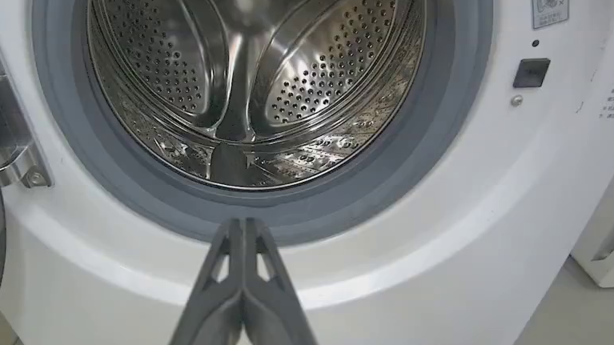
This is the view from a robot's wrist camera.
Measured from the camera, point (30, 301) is 37.3cm away.
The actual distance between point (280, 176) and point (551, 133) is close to 26.0cm.
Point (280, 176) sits 46.4cm from the camera.
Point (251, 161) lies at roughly 46.3cm from the camera.
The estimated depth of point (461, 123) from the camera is 34.5cm.
